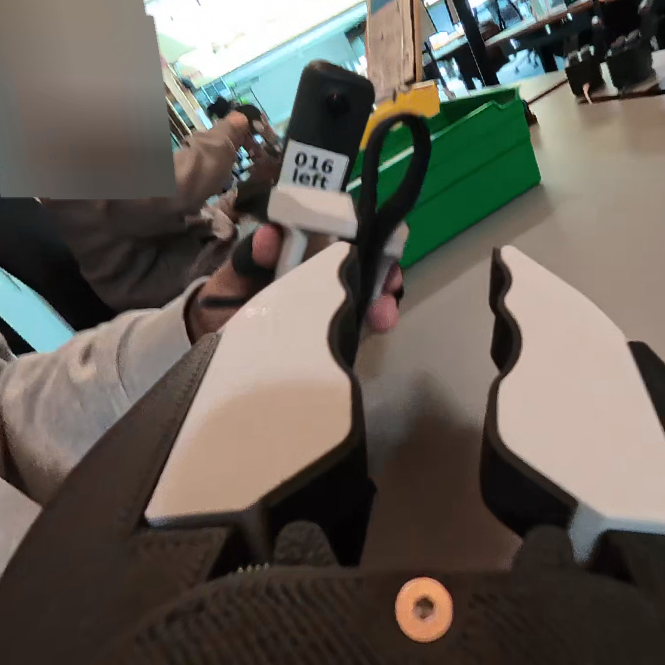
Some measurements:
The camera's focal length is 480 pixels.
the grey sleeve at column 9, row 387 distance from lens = 394 mm
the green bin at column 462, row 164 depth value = 442 mm
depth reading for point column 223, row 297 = 283 mm
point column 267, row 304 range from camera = 107 mm
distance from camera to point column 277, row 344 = 96 mm
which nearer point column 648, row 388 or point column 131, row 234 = Point column 648, row 388
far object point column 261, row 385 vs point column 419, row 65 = Point column 419, row 65
